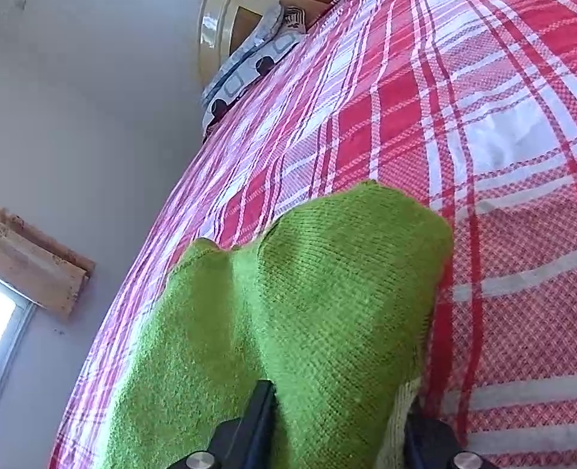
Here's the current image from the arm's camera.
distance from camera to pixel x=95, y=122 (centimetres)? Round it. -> Around 200 cm
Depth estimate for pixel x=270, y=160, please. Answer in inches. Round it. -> Around 16 in
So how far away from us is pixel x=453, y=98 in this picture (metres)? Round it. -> Around 0.19 m
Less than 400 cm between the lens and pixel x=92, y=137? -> Yep
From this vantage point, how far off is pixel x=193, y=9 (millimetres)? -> Around 1518 mm
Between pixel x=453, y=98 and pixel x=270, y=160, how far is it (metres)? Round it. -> Around 0.24 m
